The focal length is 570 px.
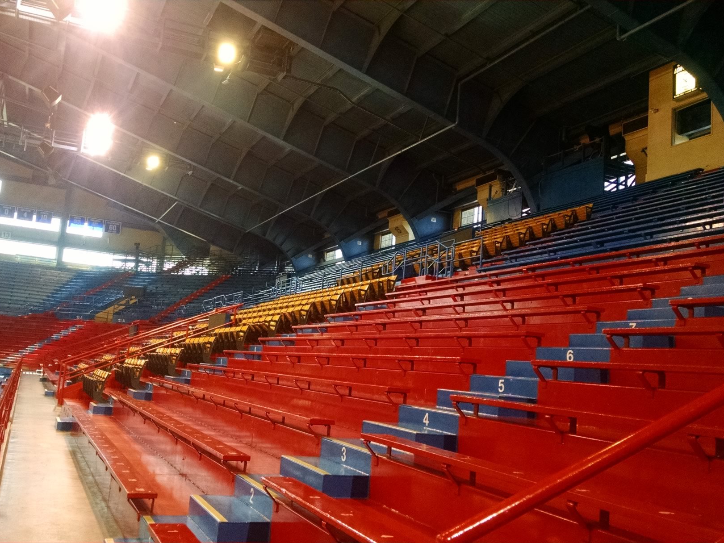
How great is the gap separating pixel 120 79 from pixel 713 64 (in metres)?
12.9

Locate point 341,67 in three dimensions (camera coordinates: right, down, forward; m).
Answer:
(-0.42, -3.94, 11.03)

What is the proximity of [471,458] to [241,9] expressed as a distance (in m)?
9.03

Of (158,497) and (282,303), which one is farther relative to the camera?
(282,303)

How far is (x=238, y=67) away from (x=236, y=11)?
1.08 meters

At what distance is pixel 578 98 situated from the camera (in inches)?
506

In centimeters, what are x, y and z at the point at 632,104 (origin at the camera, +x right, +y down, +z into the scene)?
(576, -358, 1276)

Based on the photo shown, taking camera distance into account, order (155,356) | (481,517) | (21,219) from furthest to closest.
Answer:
(21,219), (155,356), (481,517)

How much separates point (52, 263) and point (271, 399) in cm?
2394

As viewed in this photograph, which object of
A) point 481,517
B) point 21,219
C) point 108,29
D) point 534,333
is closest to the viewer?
point 481,517

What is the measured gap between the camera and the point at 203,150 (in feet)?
55.1

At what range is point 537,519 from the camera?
249 cm

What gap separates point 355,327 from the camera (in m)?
8.78

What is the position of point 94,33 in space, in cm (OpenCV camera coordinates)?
(-541, -482, 1121)

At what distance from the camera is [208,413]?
24.1 feet

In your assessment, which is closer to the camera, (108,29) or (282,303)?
(108,29)

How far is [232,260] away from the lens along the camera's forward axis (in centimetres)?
2602

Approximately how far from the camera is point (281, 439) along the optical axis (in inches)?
200

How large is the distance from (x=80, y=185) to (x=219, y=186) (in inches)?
254

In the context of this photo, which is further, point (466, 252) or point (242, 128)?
point (242, 128)

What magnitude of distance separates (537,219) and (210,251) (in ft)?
59.5

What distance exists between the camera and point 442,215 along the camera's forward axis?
17613 mm

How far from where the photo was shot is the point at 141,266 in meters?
27.6
